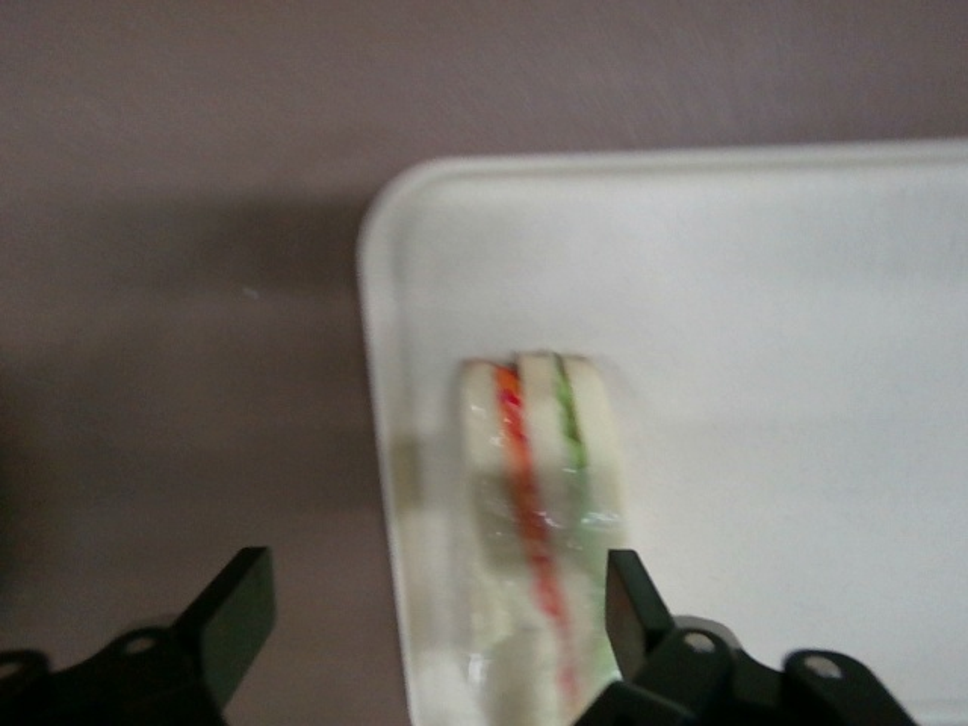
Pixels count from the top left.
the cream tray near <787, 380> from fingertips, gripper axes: Right: 12.6cm, up: 3.8cm, forward: 6.5cm.
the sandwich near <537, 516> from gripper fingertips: 4.8cm.
